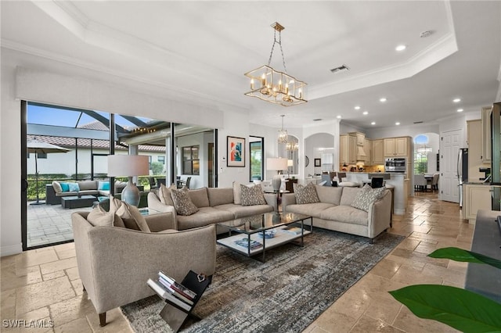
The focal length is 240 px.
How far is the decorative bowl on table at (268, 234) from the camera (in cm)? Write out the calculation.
Endpoints: (258, 235), (276, 232)
True size ≈ 25.5 cm
Apparent size = √((276 - 258)² + (235 - 232)²) = 18 px
Depth = focal length × true size / apparent size = 240 × 25.5 / 18 = 340.0 cm
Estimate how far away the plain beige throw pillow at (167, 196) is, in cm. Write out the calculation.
Endpoints: (173, 185), (169, 205)
True size ≈ 31.8 cm
Apparent size = √((173 - 169)² + (205 - 185)²) = 20 px
Depth = focal length × true size / apparent size = 240 × 31.8 / 20 = 381.6 cm
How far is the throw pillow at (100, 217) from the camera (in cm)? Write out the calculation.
Endpoints: (86, 216), (114, 216)
True size ≈ 23.4 cm
Apparent size = 114 - 86 = 28 px
Depth = focal length × true size / apparent size = 240 × 23.4 / 28 = 200.6 cm
